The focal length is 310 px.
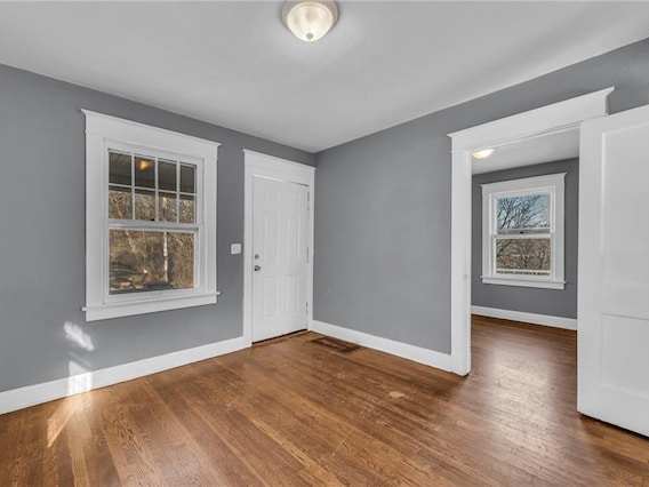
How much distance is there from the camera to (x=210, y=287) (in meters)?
3.42

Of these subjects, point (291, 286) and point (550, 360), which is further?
point (291, 286)

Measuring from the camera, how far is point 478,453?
1.92m

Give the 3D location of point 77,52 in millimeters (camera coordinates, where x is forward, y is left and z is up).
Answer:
(2157, 1776, 1372)

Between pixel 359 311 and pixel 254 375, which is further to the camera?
pixel 359 311

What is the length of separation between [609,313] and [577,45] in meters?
1.86

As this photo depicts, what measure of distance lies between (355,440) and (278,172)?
3.15 m

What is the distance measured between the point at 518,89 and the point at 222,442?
3547 mm

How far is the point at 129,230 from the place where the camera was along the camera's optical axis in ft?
9.48

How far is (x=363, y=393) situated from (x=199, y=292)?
1.98m

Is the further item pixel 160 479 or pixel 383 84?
pixel 383 84

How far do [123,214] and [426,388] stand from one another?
316 cm

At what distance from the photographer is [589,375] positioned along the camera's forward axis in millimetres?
2336

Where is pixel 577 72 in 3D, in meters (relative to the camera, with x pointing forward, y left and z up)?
(2.47, -1.91, 1.30)

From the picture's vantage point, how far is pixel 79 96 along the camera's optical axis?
2.58 m

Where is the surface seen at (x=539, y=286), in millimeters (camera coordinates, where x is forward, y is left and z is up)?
(5179, -3418, -680)

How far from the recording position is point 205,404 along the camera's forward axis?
2423 mm

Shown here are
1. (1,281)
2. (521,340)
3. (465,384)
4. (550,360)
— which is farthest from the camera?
(521,340)

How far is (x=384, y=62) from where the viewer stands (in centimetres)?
239

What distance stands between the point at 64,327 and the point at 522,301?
20.1 ft

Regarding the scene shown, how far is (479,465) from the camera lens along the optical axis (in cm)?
181

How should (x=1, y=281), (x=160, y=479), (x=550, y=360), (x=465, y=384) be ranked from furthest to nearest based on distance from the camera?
1. (x=550, y=360)
2. (x=465, y=384)
3. (x=1, y=281)
4. (x=160, y=479)

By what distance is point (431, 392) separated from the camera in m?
2.69
